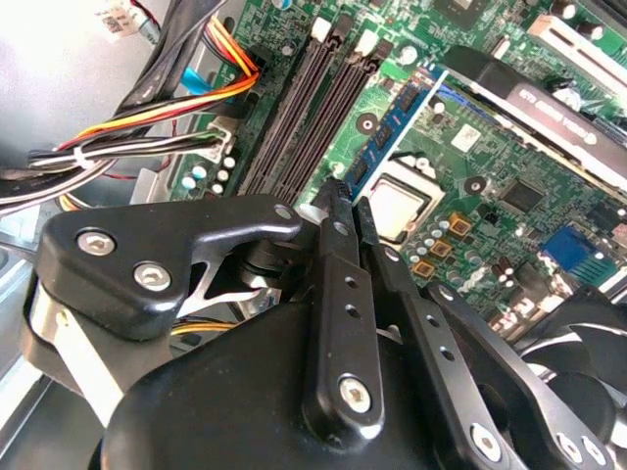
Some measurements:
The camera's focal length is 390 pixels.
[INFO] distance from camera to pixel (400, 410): 72 millimetres.
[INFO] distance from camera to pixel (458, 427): 65 millimetres.
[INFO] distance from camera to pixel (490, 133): 213 millimetres.
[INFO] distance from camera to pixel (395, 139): 151 millimetres.
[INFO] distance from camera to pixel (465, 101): 188 millimetres.
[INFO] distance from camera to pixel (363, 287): 95 millimetres.
